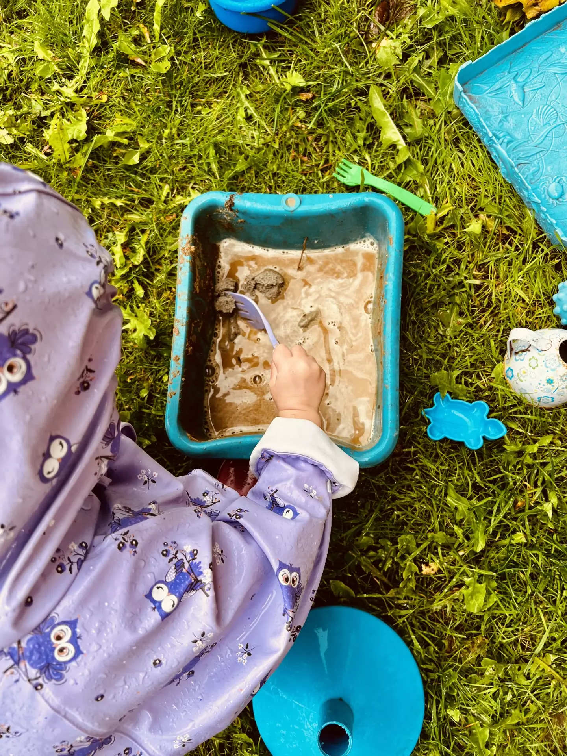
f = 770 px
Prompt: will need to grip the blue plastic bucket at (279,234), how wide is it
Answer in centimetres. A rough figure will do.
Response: 29 cm

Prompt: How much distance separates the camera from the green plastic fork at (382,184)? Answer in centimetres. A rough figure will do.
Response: 93 cm

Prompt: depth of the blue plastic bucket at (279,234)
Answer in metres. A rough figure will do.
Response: 0.87 m

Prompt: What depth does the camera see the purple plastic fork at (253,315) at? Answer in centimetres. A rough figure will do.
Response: 87 cm

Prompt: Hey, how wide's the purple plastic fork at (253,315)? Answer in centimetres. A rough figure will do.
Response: 2 cm

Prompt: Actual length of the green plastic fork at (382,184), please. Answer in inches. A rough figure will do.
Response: 5 in

